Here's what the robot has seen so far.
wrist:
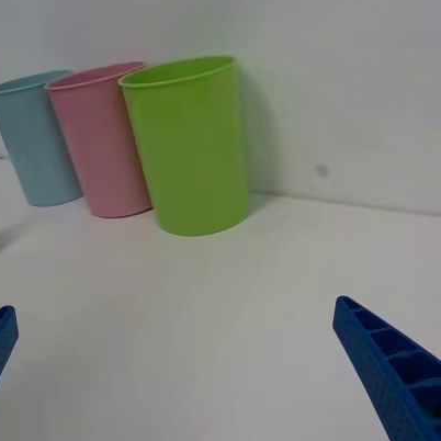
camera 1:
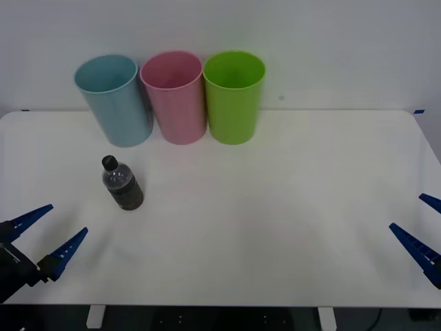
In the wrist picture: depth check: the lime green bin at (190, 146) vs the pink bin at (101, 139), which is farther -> pink bin
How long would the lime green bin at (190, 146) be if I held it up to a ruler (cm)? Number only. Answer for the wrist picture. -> 25.5
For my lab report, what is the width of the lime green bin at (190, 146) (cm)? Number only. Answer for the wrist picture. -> 14.0
